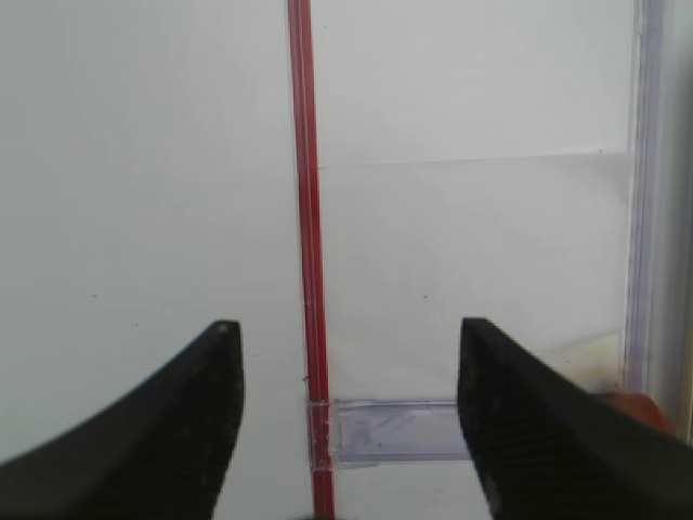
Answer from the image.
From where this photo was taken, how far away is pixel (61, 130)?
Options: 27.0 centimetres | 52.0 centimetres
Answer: 27.0 centimetres
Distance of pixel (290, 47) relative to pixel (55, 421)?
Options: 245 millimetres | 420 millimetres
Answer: 245 millimetres
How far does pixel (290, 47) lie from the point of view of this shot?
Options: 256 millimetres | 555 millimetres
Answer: 256 millimetres
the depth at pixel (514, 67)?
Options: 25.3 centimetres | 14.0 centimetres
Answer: 25.3 centimetres
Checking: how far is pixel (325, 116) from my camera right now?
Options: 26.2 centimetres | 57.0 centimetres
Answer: 26.2 centimetres
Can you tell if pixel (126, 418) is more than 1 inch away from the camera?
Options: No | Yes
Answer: Yes
